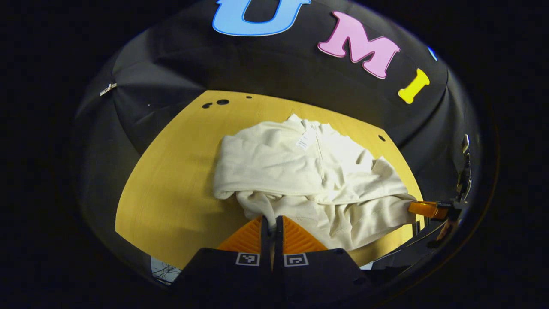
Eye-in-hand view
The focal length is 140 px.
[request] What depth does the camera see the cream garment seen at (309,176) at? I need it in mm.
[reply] 311 mm
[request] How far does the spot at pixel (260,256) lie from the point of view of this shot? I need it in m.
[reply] 0.07 m
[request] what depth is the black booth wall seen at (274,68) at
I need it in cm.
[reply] 44 cm
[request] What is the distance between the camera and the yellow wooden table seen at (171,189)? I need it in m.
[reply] 0.25 m
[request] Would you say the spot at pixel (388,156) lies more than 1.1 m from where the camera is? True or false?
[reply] false
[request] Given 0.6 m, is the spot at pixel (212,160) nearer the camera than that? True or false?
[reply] true
